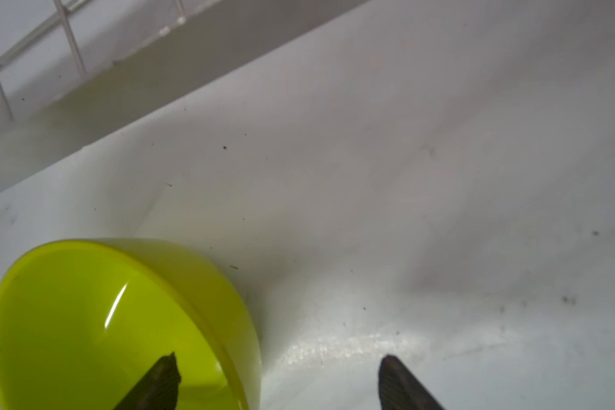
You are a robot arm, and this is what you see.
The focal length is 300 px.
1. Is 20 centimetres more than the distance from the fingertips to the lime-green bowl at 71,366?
Yes
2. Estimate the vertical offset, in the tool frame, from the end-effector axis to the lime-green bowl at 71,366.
Down by 4.1 centimetres
